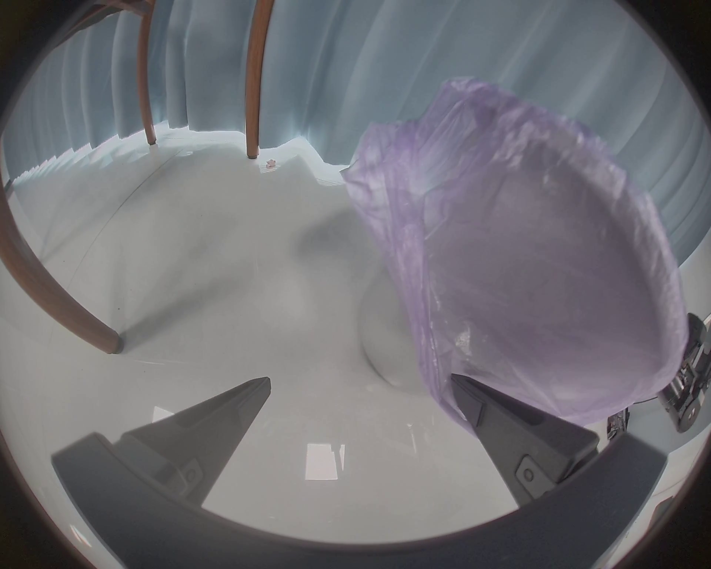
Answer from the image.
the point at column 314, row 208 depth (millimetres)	324
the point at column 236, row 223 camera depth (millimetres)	257
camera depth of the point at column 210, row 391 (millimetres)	148
